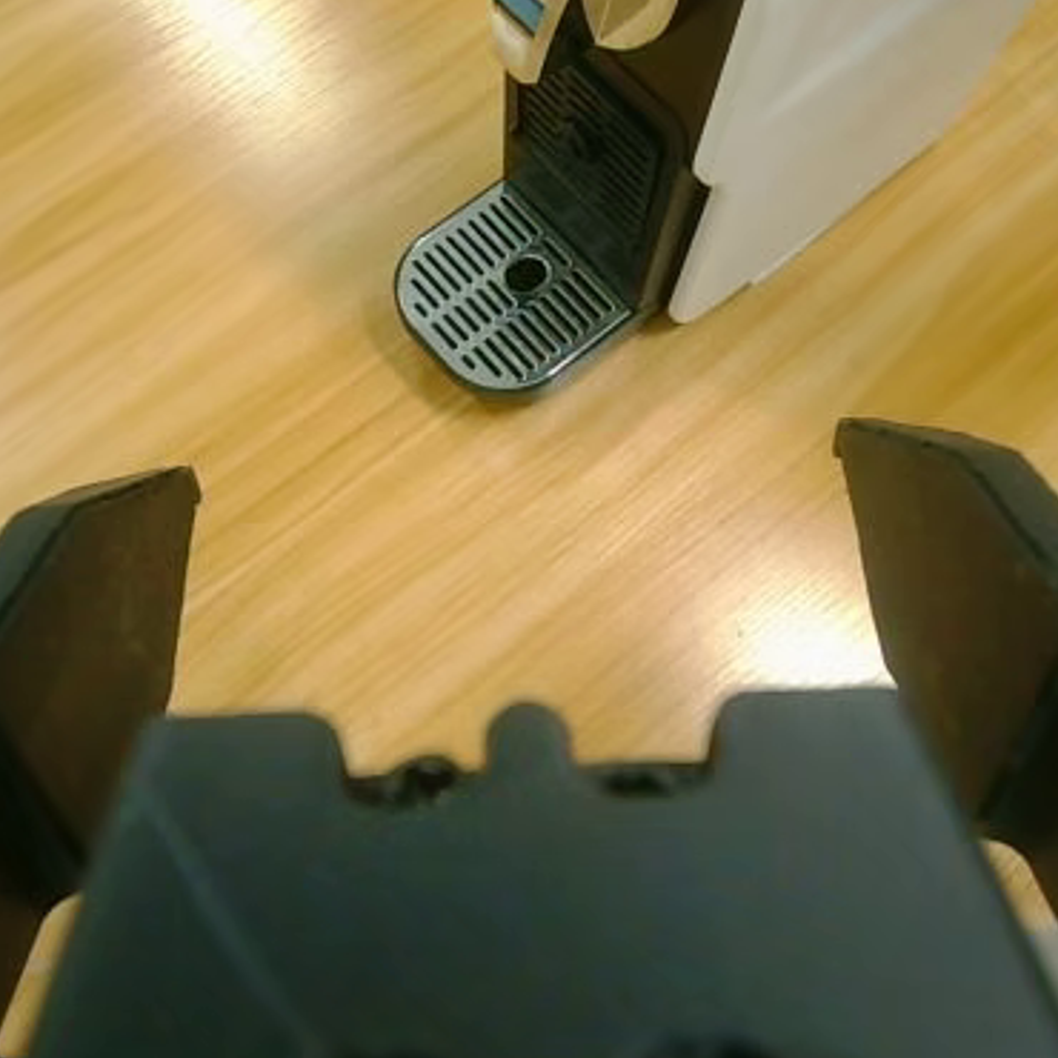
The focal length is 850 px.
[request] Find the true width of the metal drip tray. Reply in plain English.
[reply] To grasp the metal drip tray, the gripper must open about 8.2 cm.
